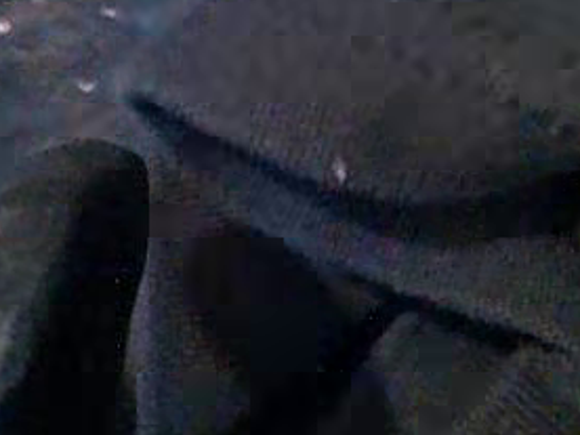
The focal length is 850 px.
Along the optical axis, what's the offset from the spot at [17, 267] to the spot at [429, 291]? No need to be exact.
That's about 1 in.
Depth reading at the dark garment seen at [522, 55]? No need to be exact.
Somewhere near 3 in.
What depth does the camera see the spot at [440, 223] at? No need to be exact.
Roughly 3 in.
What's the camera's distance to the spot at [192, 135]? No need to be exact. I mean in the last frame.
Around 4 in.
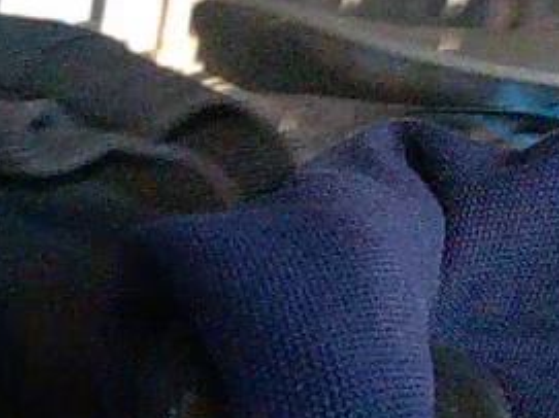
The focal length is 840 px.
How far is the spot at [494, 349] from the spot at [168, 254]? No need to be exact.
2 in or so.
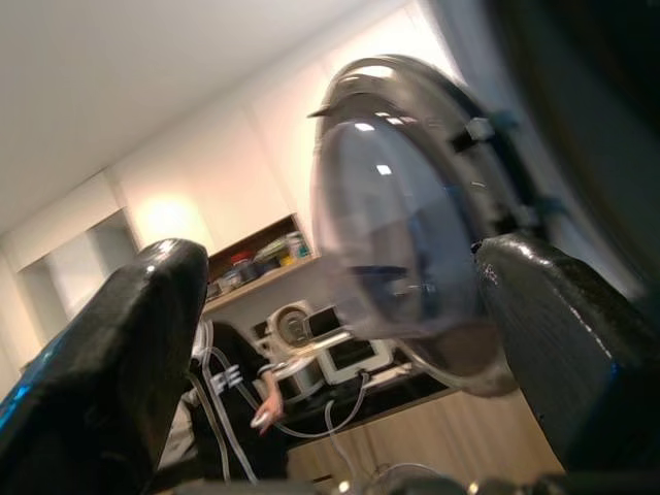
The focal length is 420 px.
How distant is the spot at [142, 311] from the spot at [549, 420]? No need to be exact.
Estimated: 3 in.
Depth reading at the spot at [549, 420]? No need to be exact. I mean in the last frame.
Around 3 in.
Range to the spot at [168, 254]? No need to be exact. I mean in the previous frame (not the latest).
That's 3 in.
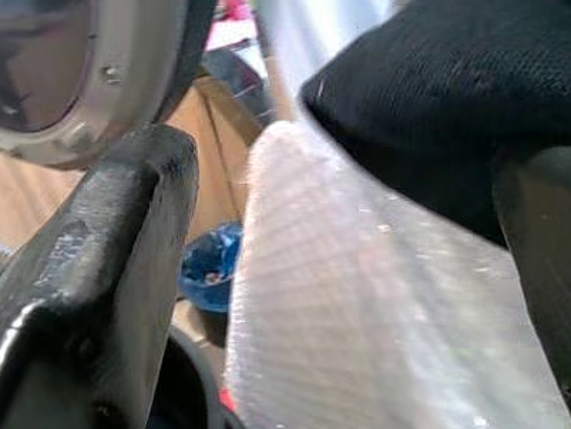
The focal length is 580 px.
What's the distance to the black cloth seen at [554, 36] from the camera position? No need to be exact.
It's 3 in away.
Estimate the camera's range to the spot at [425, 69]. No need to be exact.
About 4 in.
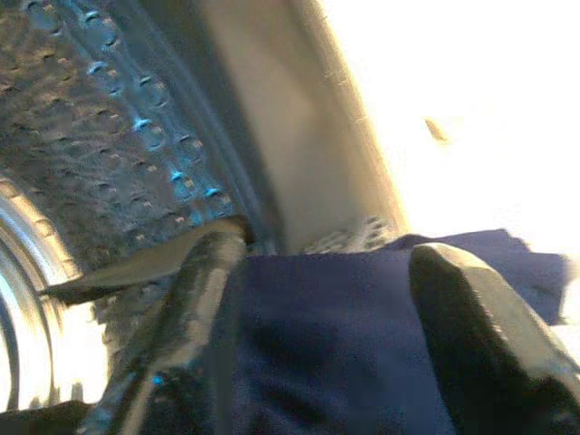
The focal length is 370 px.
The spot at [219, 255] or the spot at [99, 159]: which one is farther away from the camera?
The spot at [99, 159].
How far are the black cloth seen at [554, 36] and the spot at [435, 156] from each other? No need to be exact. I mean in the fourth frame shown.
Roughly 1 in in a straight line.
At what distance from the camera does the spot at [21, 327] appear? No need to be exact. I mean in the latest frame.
It's roughly 19 in from the lens.
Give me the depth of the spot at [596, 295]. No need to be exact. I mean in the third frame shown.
About 3 in.
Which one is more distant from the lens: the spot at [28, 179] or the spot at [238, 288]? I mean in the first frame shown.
It would be the spot at [238, 288].
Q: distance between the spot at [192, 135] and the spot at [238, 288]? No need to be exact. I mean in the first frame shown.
I'd say 1 in.
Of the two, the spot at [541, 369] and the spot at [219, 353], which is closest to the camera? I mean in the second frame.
I'd say the spot at [219, 353].
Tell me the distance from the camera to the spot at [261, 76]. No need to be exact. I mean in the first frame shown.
That's 3 in.
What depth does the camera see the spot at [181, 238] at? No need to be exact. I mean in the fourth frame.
The depth is 4 in.
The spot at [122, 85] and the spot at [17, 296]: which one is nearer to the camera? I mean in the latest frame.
The spot at [122, 85] is in front.
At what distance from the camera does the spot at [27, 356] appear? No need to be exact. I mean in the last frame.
It's about 19 in away.
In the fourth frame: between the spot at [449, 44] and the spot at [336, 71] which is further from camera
That would be the spot at [336, 71].
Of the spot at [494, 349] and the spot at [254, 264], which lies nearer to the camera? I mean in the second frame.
The spot at [254, 264].
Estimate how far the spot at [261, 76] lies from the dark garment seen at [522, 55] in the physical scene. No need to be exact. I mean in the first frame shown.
It's about 1 in.
